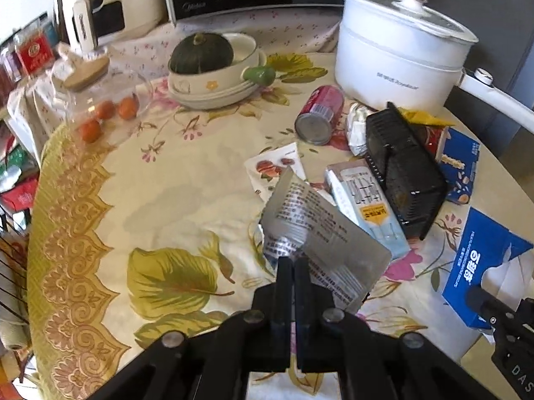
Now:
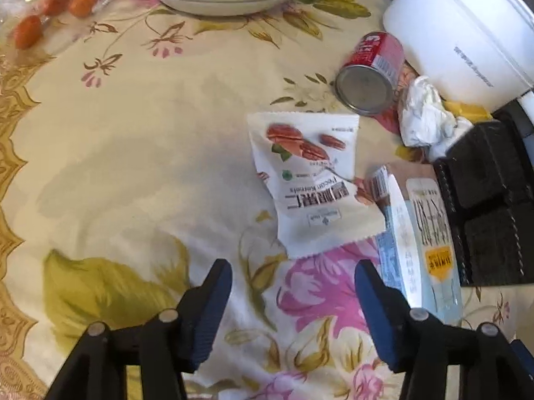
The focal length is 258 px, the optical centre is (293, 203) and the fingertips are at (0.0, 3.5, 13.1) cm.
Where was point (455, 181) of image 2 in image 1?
[375, 161]
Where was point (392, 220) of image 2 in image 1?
[336, 196]
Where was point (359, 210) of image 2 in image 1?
[315, 196]
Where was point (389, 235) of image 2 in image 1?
[337, 206]
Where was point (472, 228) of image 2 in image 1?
[389, 183]
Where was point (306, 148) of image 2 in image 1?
[279, 171]
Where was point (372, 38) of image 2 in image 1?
[314, 93]
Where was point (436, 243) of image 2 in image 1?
[369, 202]
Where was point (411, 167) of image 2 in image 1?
[345, 163]
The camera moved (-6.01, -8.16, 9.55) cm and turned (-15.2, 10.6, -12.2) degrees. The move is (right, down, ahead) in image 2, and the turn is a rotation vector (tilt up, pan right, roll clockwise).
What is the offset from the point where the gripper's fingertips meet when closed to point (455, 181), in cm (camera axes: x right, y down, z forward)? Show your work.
Match in image 1: (375, 161)
Lens distortion: too large to triangulate
Depth by eye: about 15.0 cm
Right of the camera: about 11.0 cm
Down from the camera: about -1.4 cm
From the fingertips = (right, down, depth) - fingertips = (11.0, -1.4, 15.0) - (0.0, 3.5, 13.1) = (11.0, -4.9, 1.9) cm
Between the fingers? no
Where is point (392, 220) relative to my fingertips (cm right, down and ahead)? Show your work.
Match in image 1: (336, 196)
Lens distortion: small
Corrected for the turn = (336, 196) rotated by (15.2, -10.6, 12.2) degrees = (297, 131)
Parallax in x = 297 - 392 = -95 px
Pixels from centre = 297 - 293 = 4 px
Depth = (focal length * move right - pixels from centre * move ahead) / parallax = (258 * (-6.01) - 4 * 9.55) / (-95) = (-1550.58 - 38.2) / (-95) = -1588.78 / (-95) = 16.7 cm
Right of the camera: about 6.8 cm
Down from the camera: about 1.2 cm
From the fingertips = (right, down, depth) - fingertips = (6.8, 1.2, 16.7) - (0.0, 3.5, 13.1) = (6.8, -2.3, 3.6) cm
Between the fingers? no
